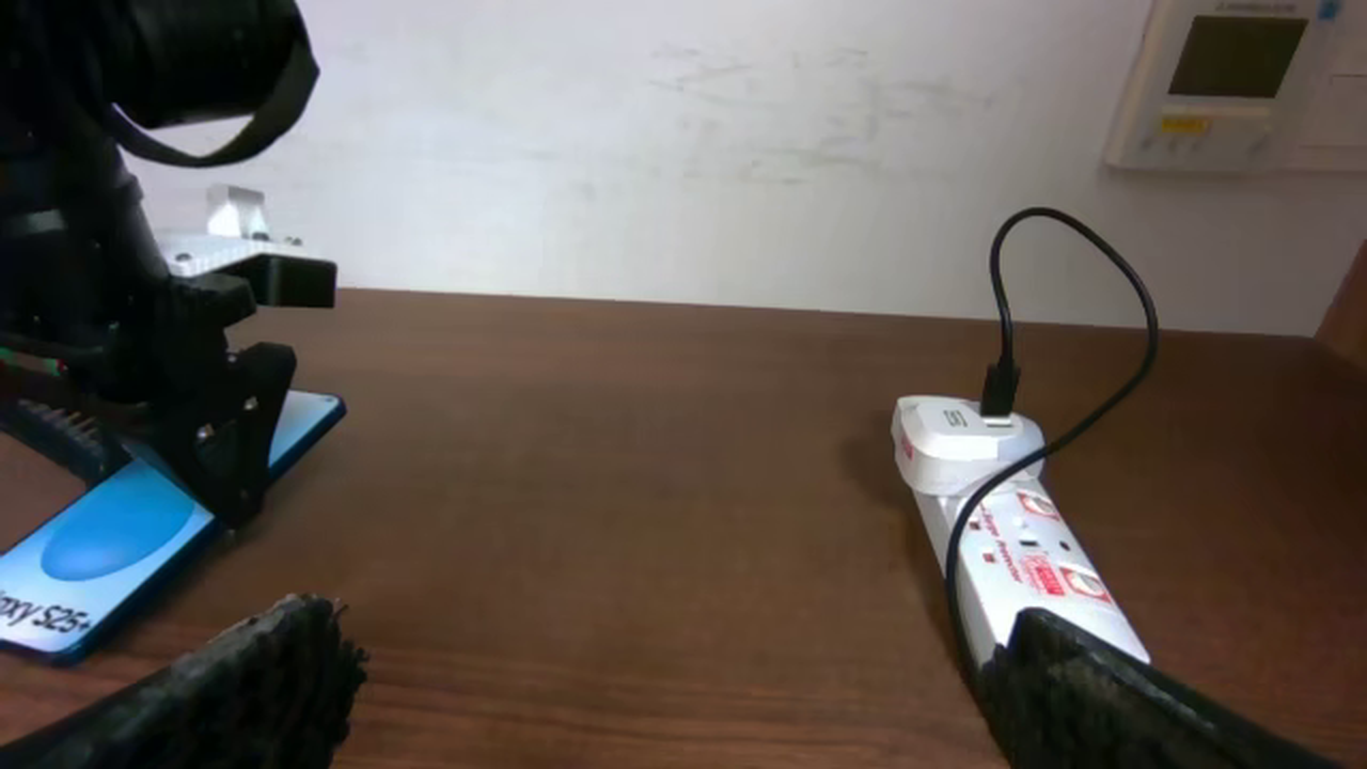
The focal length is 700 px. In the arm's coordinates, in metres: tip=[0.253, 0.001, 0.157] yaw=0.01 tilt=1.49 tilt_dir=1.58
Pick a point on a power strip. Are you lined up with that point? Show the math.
Power strip: pixel (1028, 569)
Where the gripper would land if it went straight down: below the picture
Error right in the picture ~ 0.162 m
Error up in the picture ~ 0.167 m
Picture right, in the arm's axes = (cos(yaw), sin(yaw)) = (cos(0.01), sin(0.01)) = (1.000, 0.010)
Picture up, in the arm's axes = (-sin(yaw), cos(yaw)) = (-0.010, 1.000)
Move = error right * picture right + error up * picture up = 0.162 * (1.000, 0.010) + 0.167 * (-0.010, 1.000) = (0.160, 0.169) m
Goal = tip + move = (0.253, 0.001) + (0.160, 0.169) = (0.413, 0.170) m
Length of the move = sqrt(0.160**2 + 0.169**2) = 0.233 m
Lined up (within 0.02 m)? 0.233 >= 0.02, so no
